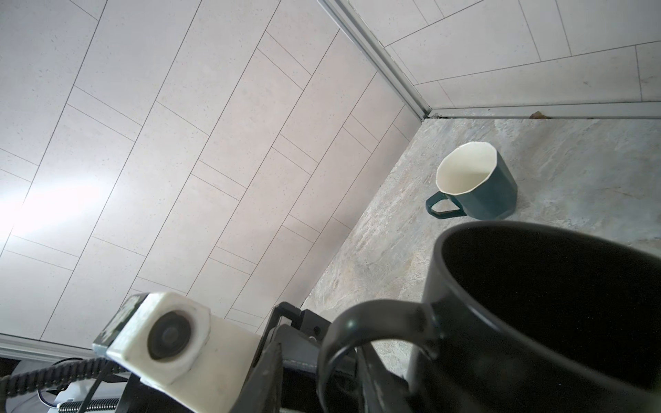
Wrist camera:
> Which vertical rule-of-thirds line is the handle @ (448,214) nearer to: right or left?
Right
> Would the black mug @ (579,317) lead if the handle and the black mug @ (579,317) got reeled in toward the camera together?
Yes
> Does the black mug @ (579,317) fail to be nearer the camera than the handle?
No
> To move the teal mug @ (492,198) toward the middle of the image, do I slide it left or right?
Left
